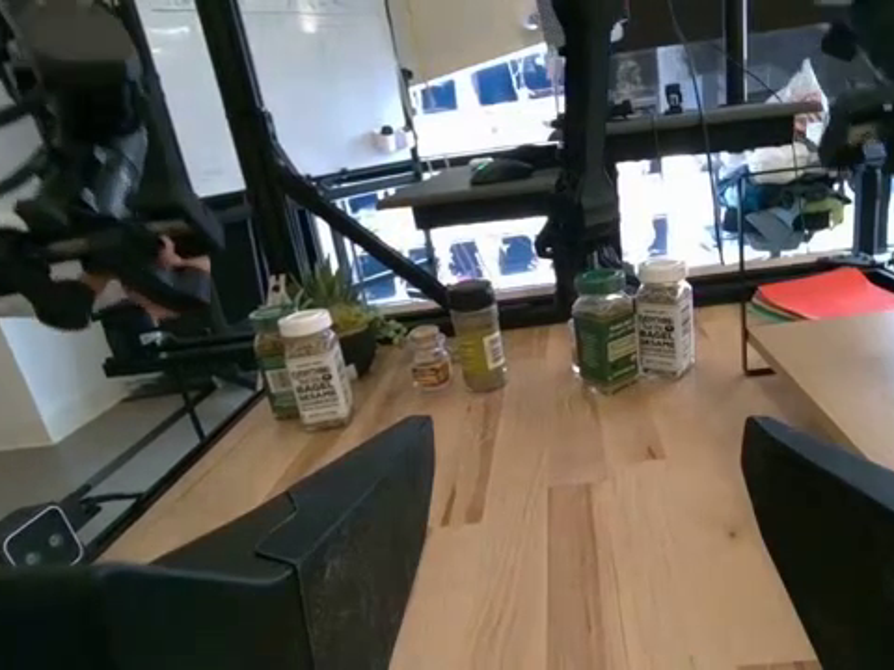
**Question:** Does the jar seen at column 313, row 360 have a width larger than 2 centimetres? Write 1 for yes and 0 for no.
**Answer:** 1

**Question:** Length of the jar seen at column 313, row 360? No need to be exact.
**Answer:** roughly 11 centimetres

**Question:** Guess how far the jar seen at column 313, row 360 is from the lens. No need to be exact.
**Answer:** roughly 55 centimetres

